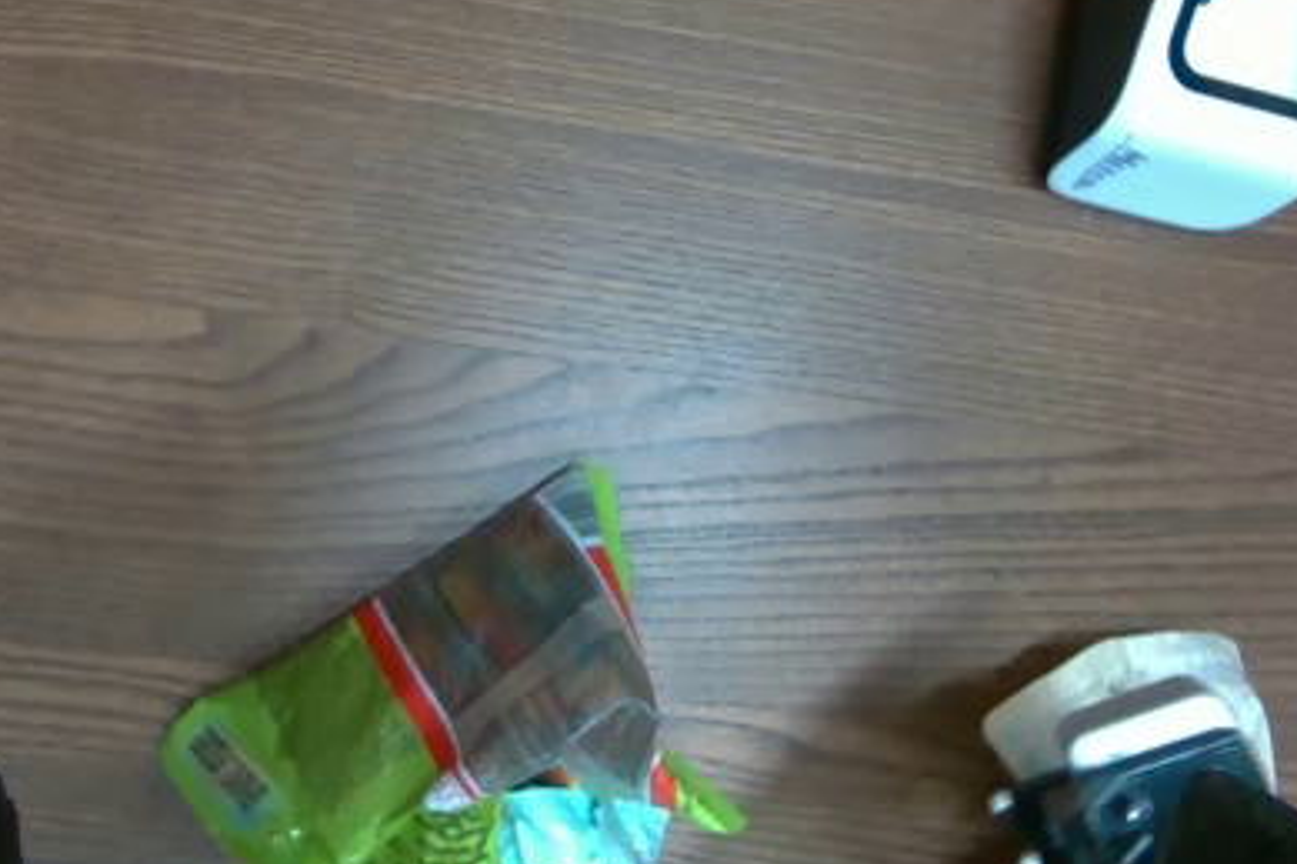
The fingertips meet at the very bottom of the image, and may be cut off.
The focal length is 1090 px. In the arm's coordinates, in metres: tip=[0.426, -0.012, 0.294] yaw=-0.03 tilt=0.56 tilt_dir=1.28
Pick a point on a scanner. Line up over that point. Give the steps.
Scanner: pixel (1235, 28)
Going straight down, the gripper lands at: (438, 616)
Gap right in the image ≈ 0.267 m
Gap up in the image ≈ 0.204 m
Image right, in the arm's axes = (cos(yaw), sin(yaw)) = (cos(-0.03), sin(-0.03)) = (1.000, -0.030)
Image up, in the arm's axes = (-sin(yaw), cos(yaw)) = (0.030, 1.000)
Move = gap right * image right + gap up * image up = 0.267 * (1.000, -0.030) + 0.204 * (0.030, 1.000) = (0.273, 0.196) m
Target = tip + move = (0.426, -0.012) + (0.273, 0.196) = (0.699, 0.184) m
Length of the move = sqrt(0.273^2 + 0.196^2) = 0.336 m
Lined up before the move (within 0.02 m)? 0.336 >= 0.02, so no
